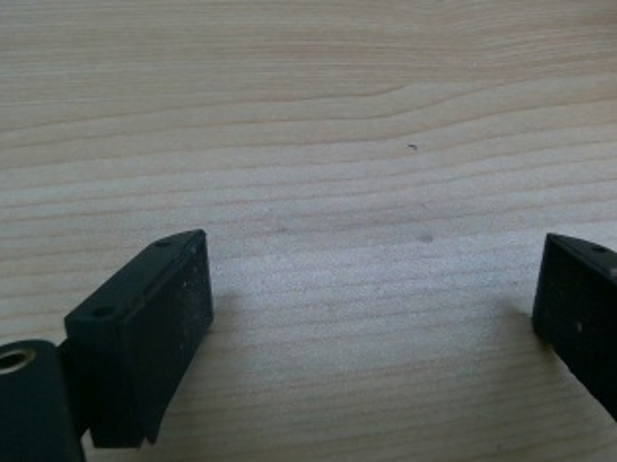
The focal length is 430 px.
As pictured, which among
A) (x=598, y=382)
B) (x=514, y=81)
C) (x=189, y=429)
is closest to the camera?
(x=598, y=382)

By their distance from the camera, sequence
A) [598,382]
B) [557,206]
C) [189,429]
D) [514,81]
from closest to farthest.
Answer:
[598,382]
[189,429]
[557,206]
[514,81]

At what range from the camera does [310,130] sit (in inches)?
5.17

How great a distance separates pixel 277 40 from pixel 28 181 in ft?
0.299

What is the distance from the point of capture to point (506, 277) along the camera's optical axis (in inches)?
4.16

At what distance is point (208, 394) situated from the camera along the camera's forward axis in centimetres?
9.6

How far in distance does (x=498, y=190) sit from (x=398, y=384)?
0.202ft

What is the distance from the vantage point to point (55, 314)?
0.351 feet

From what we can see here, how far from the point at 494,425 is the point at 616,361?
3.3 centimetres

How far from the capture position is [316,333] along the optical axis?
0.102 metres

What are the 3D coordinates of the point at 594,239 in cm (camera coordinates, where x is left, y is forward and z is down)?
(-7.7, 10.9, 0.2)

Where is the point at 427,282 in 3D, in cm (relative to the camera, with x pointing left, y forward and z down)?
(-3.0, 10.6, 1.3)

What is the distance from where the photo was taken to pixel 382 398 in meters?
0.094

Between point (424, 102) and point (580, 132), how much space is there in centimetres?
4.9

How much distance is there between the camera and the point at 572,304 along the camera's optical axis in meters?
0.076

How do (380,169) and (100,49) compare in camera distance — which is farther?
(100,49)

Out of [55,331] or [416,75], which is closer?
[55,331]

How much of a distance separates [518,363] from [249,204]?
0.259 ft

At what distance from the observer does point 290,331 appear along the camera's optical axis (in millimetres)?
102

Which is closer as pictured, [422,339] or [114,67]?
[422,339]

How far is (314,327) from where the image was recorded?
0.102 metres

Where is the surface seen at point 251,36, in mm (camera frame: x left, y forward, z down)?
(20, 153, -70)

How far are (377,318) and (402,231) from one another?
0.98 inches
